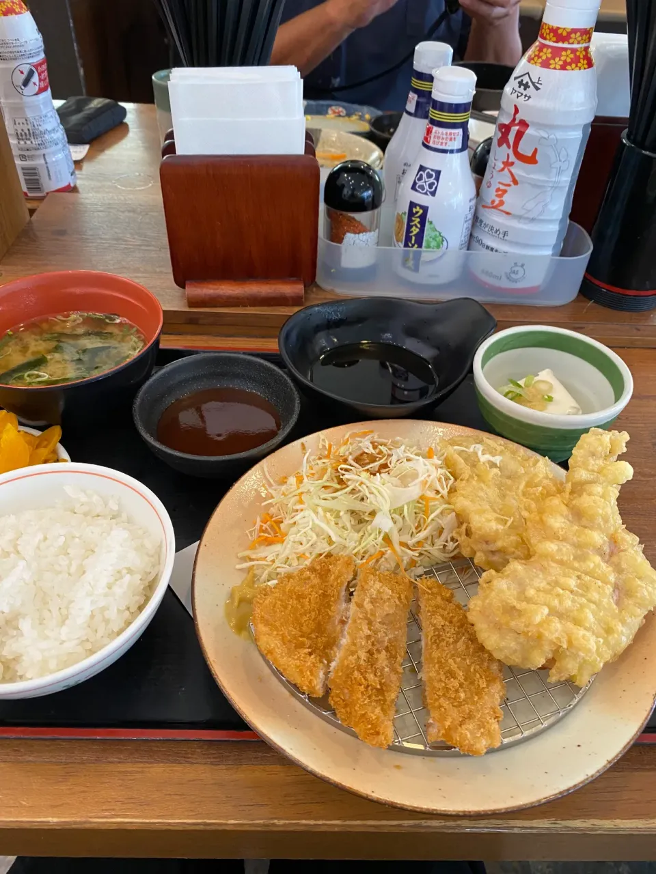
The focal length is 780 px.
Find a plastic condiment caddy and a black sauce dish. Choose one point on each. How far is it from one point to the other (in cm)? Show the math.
Plastic condiment caddy: at (461, 273), depth ≈ 63.8 cm
Black sauce dish: at (390, 346), depth ≈ 59.0 cm
Offset in the image plane ≈ 9.0 cm
Depth offset = 63.8 - 59.0 = 4.8 cm
Distance = sqrt(offset in the image plane^2 + depth offset^2) = sqrt(9.0^2 + 4.8^2) = 10.2 cm
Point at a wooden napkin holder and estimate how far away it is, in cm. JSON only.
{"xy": [242, 227], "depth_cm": 60.5}
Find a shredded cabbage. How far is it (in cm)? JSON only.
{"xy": [356, 509], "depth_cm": 49.0}
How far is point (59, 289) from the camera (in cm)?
56.2
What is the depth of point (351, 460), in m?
0.499
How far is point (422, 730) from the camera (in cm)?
39.4
